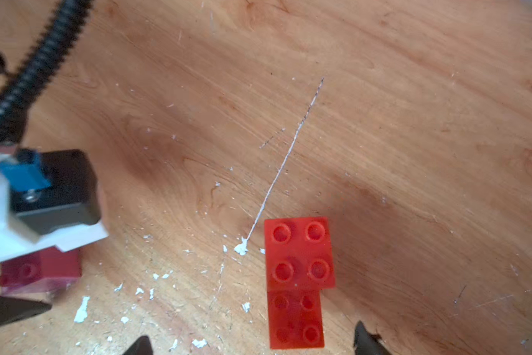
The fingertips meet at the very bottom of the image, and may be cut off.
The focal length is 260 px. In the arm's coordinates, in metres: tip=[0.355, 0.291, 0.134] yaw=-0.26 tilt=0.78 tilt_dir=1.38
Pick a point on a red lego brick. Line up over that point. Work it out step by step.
Red lego brick: pixel (46, 269)
Where the gripper would land: (264, 317)
Gap right in the picture: about -0.161 m
Gap up in the picture: about 0.031 m
Picture right, in the arm's axes = (cos(yaw), sin(yaw)) = (cos(-0.26), sin(-0.26)) = (0.966, -0.257)
Picture up, in the arm's axes = (-sin(yaw), cos(yaw)) = (0.257, 0.966)
Move = gap right * picture right + gap up * picture up = -0.161 * (0.966, -0.257) + 0.031 * (0.257, 0.966) = (-0.148, 0.071) m
Target = tip + move = (0.355, 0.291) + (-0.148, 0.071) = (0.207, 0.362) m
Length of the move = sqrt((-0.148)^2 + 0.071^2) = 0.164 m
Lined up already (within 0.02 m)? 0.164 >= 0.02, so no
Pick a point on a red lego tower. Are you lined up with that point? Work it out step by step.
Red lego tower: pixel (299, 263)
Where the gripper would land: (264, 317)
Gap right in the picture: about 0.019 m
Gap up in the picture: about 0.031 m
Picture right, in the arm's axes = (cos(yaw), sin(yaw)) = (cos(-0.26), sin(-0.26)) = (0.966, -0.257)
Picture up, in the arm's axes = (-sin(yaw), cos(yaw)) = (0.257, 0.966)
Move = gap right * picture right + gap up * picture up = 0.019 * (0.966, -0.257) + 0.031 * (0.257, 0.966) = (0.026, 0.025) m
Target = tip + move = (0.355, 0.291) + (0.026, 0.025) = (0.381, 0.316) m
Length of the move = sqrt(0.026^2 + 0.025^2) = 0.036 m
Lined up (within 0.02 m)? 0.036 >= 0.02, so no
